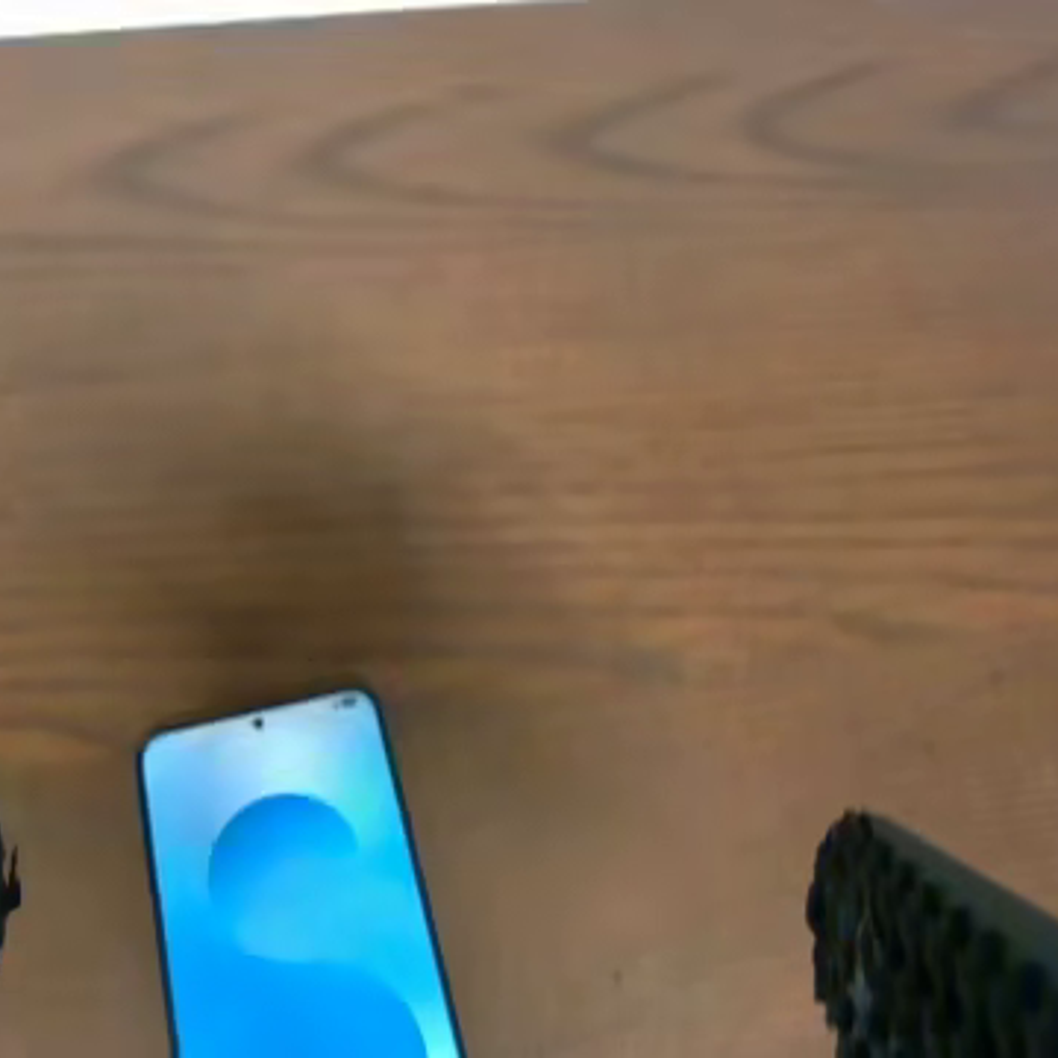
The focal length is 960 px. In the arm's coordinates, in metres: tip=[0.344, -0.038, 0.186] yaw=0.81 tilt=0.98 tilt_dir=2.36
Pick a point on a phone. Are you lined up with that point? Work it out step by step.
Phone: pixel (295, 880)
Spot straight below the gripper: (375, 995)
Offset right in the picture ≈ -0.023 m
Offset up in the picture ≈ 0.029 m
Picture right, in the arm's axes = (cos(yaw), sin(yaw)) = (cos(0.81), sin(0.81)) = (0.689, 0.724)
Picture up, in the arm's axes = (-sin(yaw), cos(yaw)) = (-0.724, 0.689)
Move = offset right * picture right + offset up * picture up = -0.023 * (0.689, 0.724) + 0.029 * (-0.724, 0.689) = (-0.037, 0.003) m
Goal = tip + move = (0.344, -0.038) + (-0.037, 0.003) = (0.307, -0.035) m
Length of the move = sqrt((-0.037)^2 + 0.003^2) = 0.037 m
Lined up (within 0.02 m)? 0.037 >= 0.02, so no
